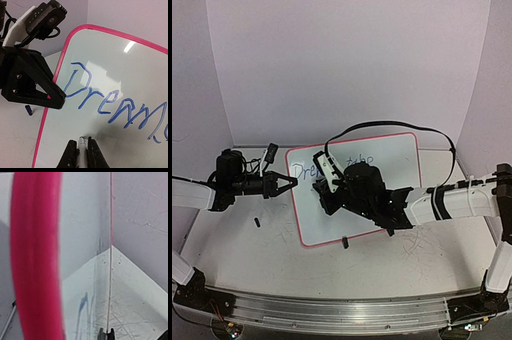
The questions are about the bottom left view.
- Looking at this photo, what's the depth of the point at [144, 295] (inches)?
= 26.1
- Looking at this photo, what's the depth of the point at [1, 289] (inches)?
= 15.7
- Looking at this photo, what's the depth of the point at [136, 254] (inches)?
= 31.4
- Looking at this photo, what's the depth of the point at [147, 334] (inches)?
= 21.0
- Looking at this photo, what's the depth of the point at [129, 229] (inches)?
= 31.1
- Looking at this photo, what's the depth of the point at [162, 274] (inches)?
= 31.0
